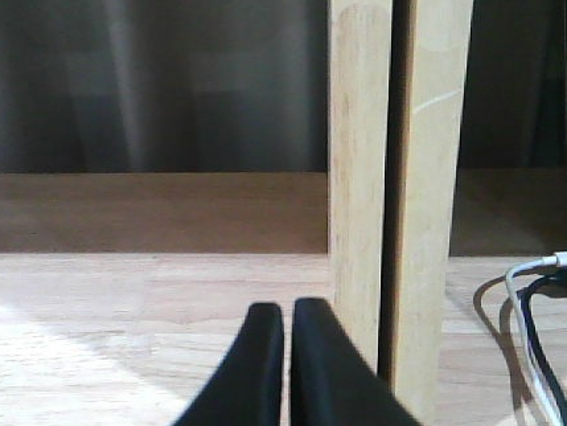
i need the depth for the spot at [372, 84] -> 19.9 centimetres.
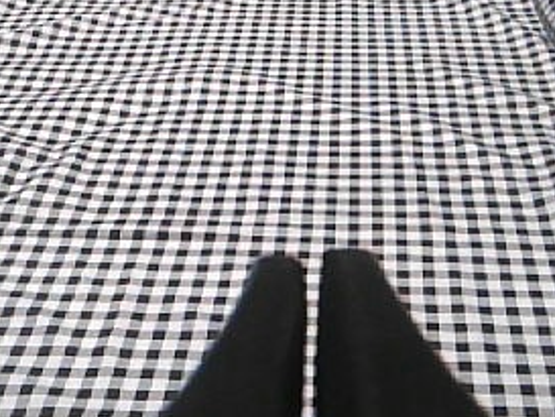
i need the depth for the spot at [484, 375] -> 74.0 centimetres.
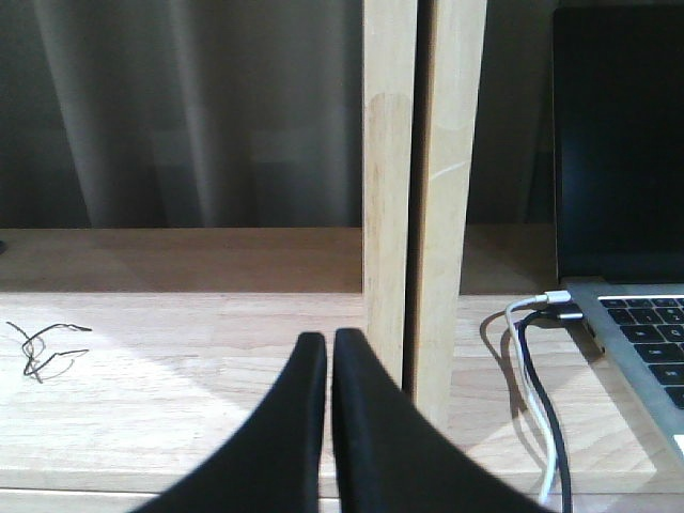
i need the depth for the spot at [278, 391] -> 8.9 centimetres.
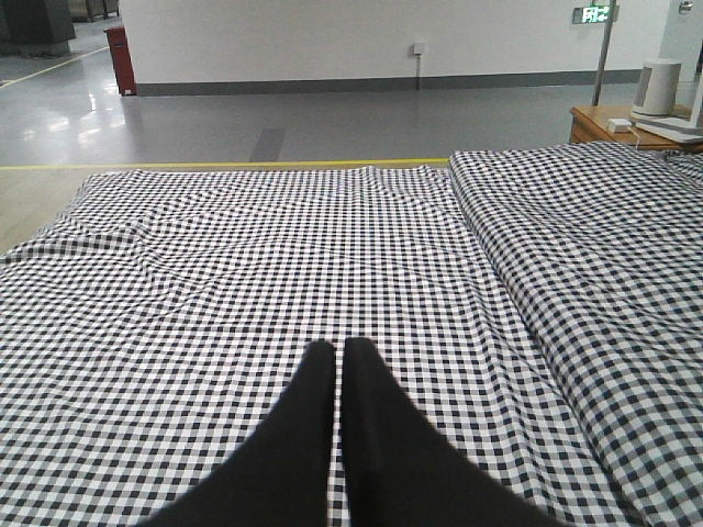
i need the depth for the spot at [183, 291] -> 99.6 centimetres.
